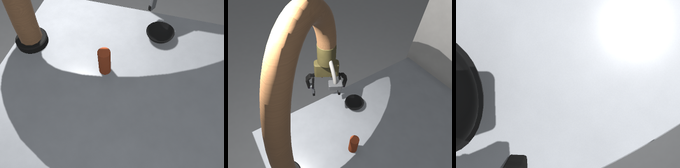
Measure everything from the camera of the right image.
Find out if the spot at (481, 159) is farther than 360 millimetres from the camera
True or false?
False
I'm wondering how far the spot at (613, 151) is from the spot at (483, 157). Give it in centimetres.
9.6 centimetres
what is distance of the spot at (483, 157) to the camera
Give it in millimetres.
161 millimetres
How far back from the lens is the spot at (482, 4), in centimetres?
14.7 centimetres
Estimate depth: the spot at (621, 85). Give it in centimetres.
15.4 centimetres
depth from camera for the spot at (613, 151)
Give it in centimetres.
16.1 centimetres
